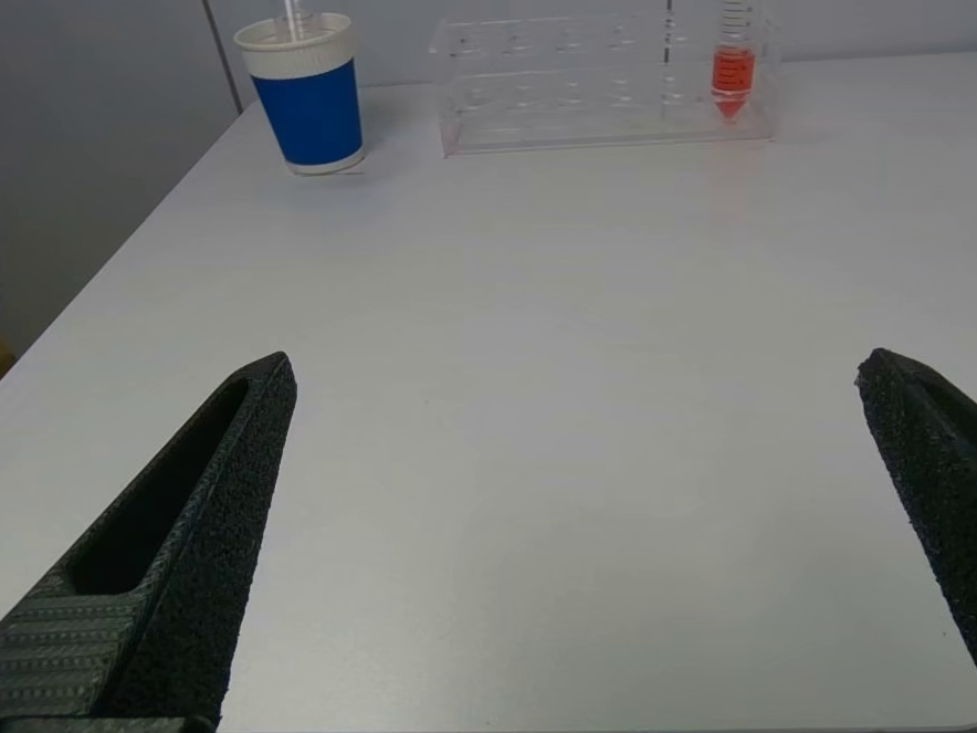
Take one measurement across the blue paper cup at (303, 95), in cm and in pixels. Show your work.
True size ≈ 6.5 cm
Edges: (261, 100), (356, 90)
Size in pixels = √((356 − 261)² + (100 − 90)²) = 96 px
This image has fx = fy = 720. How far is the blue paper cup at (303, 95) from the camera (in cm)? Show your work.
Depth = focal length × true size ÷ size in pixels = 720 × 6.5 ÷ 96 = 48.8 cm
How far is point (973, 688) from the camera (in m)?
0.203
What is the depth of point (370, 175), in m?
0.512
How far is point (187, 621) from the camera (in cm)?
7.9
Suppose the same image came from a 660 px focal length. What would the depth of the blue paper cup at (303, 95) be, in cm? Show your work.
Depth = focal length × true size ÷ size in pixels = 660 × 6.5 ÷ 96 = 44.7 cm
